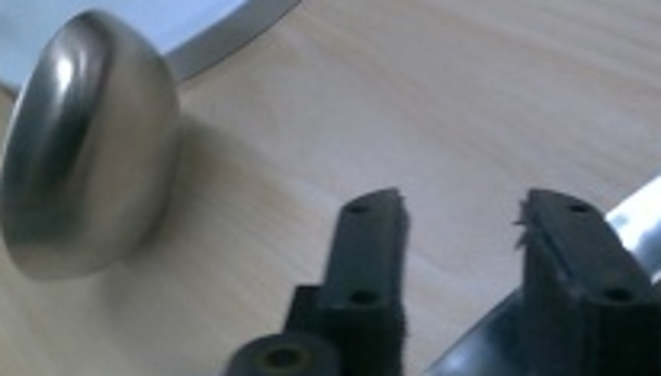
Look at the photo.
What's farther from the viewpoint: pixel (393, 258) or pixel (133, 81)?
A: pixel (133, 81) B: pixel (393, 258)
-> A
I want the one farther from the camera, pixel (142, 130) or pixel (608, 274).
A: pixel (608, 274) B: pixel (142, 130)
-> B
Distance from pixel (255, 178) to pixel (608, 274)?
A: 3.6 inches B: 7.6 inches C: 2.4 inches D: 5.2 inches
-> D
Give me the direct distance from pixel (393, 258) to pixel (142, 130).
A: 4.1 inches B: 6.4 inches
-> A
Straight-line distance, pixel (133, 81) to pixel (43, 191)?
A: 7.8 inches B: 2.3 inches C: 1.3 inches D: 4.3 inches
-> C
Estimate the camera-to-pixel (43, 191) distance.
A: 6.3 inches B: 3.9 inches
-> A
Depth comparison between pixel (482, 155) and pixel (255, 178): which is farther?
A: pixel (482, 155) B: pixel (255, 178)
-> B
